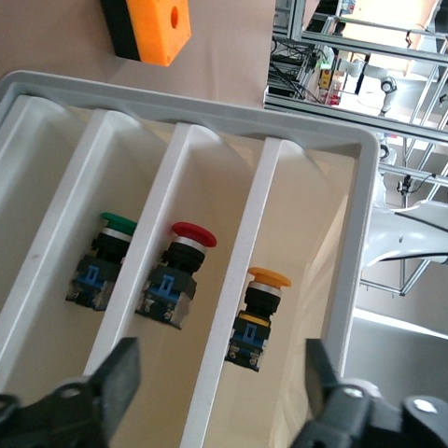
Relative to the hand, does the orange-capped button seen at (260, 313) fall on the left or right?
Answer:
right
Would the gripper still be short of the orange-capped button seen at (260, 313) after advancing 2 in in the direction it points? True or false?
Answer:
true
